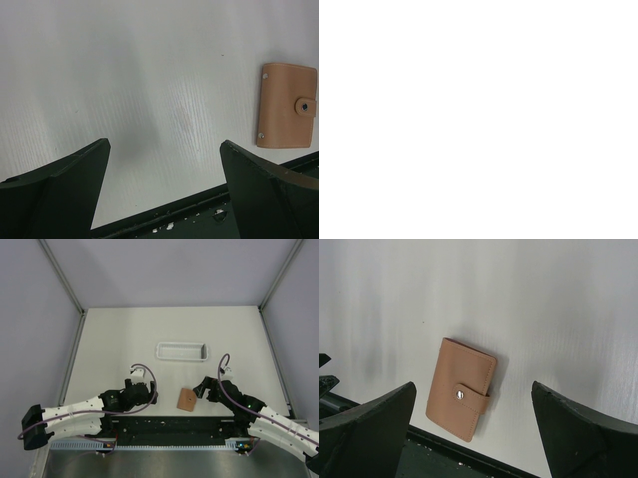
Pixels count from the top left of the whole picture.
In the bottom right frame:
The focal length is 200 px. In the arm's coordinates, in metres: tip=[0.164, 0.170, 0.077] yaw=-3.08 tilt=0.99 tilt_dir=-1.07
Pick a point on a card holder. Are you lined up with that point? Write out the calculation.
Card holder: pixel (454, 368)
Where the gripper would land if it went straight down: (509, 378)
Offset right in the picture ~ -0.059 m
Offset up in the picture ~ 0.009 m
Picture right, in the arm's axes = (cos(yaw), sin(yaw)) = (cos(-3.08), sin(-3.08)) = (-0.998, -0.062)
Picture up, in the arm's axes = (-sin(yaw), cos(yaw)) = (0.062, -0.998)
Move = offset right * picture right + offset up * picture up = -0.059 * (-0.998, -0.062) + 0.009 * (0.062, -0.998) = (0.059, -0.005) m
Goal = tip + move = (0.164, 0.170) + (0.059, -0.005) = (0.223, 0.165) m
Distance to move = sqrt(0.059**2 + (-0.005)**2) = 0.059 m
Lined up (within 0.02 m)? 0.059 >= 0.02, so no
